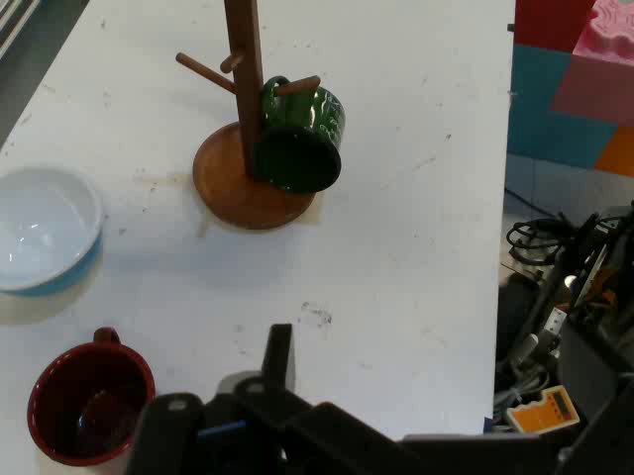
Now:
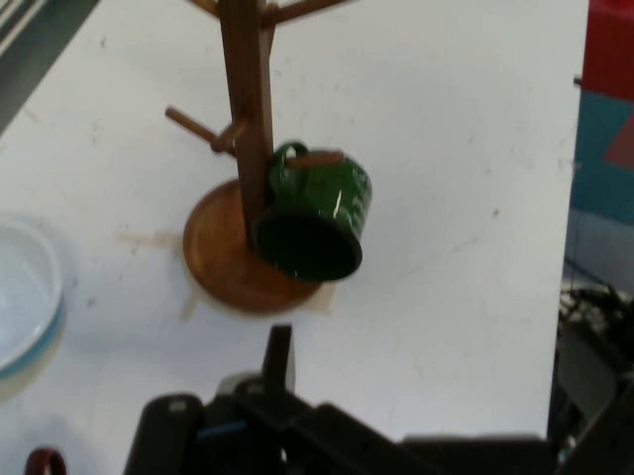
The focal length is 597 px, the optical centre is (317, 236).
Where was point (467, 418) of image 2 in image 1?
[435, 289]
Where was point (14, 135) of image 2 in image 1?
[36, 106]
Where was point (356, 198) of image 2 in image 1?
[332, 119]
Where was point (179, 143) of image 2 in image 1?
[179, 102]
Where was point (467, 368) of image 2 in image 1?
[432, 254]
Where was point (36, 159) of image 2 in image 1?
[58, 124]
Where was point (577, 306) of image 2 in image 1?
[535, 234]
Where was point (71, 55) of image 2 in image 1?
[77, 38]
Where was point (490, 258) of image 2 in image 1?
[446, 171]
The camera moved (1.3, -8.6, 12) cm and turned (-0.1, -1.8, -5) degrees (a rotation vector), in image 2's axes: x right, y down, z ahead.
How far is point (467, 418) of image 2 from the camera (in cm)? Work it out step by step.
Same point in image 1: (435, 289)
Lens distortion: small
Corrected for the turn = (435, 289) rotated by (0.1, 1.8, 5) degrees = (449, 299)
Parallax in y = 299 - 418 = -119 px
Pixels from centre = 299 - 236 = 63 px
Depth = (focal length * move down - pixels from centre * move ahead) / parallax = (597 * (-8.6) - 63 * 12) / (-119) = (-5134.2 - 756) / (-119) = -5890.2 / (-119) = 49.5 cm
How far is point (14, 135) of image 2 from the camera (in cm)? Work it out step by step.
Same point in image 1: (36, 106)
Lens distortion: small
Corrected for the turn = (36, 106) rotated by (0.1, 1.8, 5) degrees = (71, 84)
Parallax in x = 71 - 14 = 57 px
Pixels from centre = 71 - 317 = -246 px
Depth = (focal length * move right - pixels from centre * move ahead) / parallax = (597 * 1.3 - (-246) * 12) / 57 = (776.1 - (-2952)) / 57 = 3728.1 / 57 = 65.4 cm
